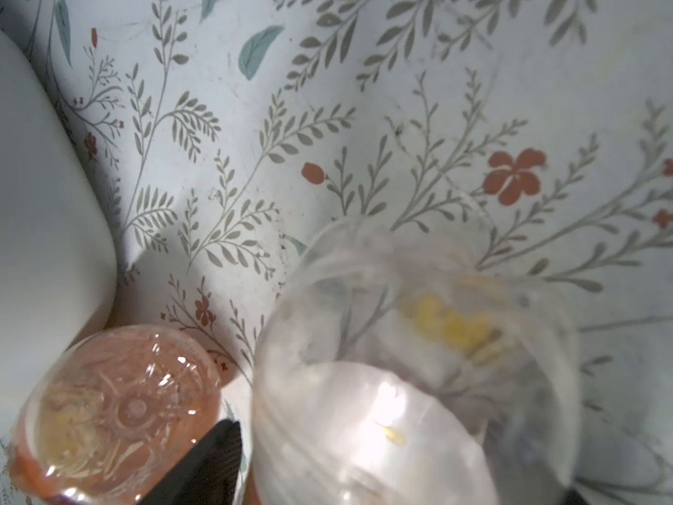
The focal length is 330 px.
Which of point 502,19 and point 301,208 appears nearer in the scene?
point 502,19

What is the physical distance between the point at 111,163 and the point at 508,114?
0.192m

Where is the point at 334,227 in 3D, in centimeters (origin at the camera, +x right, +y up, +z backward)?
(0.0, 0.8, -11.3)

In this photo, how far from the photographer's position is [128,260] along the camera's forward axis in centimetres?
18.6

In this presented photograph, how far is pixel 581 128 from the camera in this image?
0.238 feet

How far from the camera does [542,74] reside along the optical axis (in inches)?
2.97

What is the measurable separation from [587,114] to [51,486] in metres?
0.170

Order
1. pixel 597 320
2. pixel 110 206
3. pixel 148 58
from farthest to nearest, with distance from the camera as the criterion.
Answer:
pixel 110 206, pixel 148 58, pixel 597 320

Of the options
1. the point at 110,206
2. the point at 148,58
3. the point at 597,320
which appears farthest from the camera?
the point at 110,206

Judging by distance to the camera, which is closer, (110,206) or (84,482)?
(84,482)

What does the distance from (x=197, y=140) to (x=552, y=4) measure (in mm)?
132

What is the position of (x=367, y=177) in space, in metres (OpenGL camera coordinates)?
(0.010, 0.022, -0.104)

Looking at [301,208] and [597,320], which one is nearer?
[597,320]

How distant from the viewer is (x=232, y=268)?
144mm

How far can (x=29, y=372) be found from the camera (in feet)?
0.536

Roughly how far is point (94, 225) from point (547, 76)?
0.650ft

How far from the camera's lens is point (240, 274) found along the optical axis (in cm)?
14.1

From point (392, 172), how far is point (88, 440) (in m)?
0.120

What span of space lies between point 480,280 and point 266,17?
111 millimetres

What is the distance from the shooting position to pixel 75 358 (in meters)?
0.112

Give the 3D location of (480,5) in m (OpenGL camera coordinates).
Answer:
(0.037, 0.060, -0.081)

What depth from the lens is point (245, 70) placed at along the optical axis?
0.126 m

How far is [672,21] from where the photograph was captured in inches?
2.44
